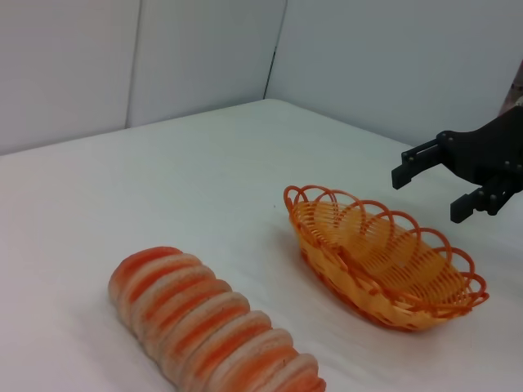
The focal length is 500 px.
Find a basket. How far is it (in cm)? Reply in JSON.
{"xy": [382, 254], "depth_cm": 41.7}
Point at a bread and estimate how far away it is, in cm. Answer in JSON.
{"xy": [215, 329], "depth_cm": 25.7}
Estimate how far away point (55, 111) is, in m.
0.483
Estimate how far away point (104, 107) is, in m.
0.538
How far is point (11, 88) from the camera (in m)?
0.432
